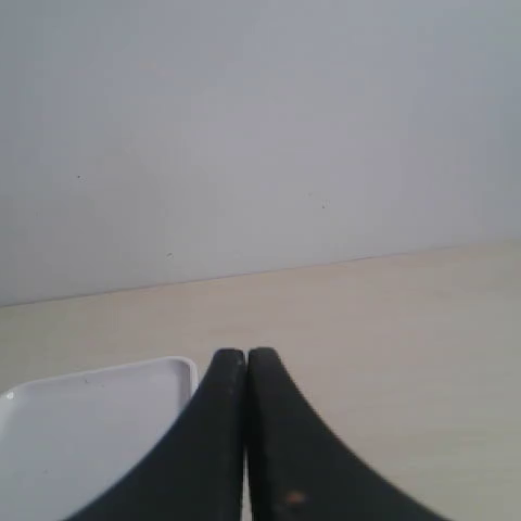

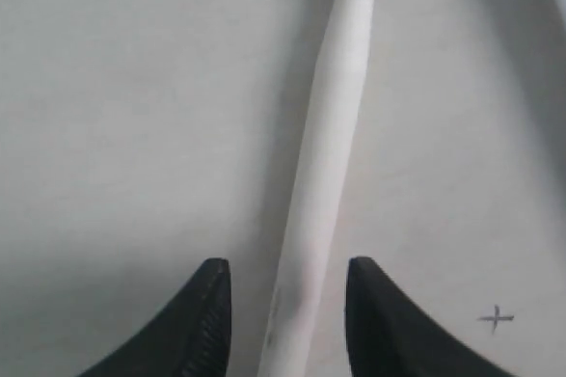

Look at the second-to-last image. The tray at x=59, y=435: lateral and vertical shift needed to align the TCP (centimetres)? Move 15 centimeters to the left and 24 centimeters down to align with the tray at x=59, y=435.
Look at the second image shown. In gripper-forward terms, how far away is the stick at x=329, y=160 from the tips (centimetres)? 3 centimeters ahead.
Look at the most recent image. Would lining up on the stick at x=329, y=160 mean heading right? Yes
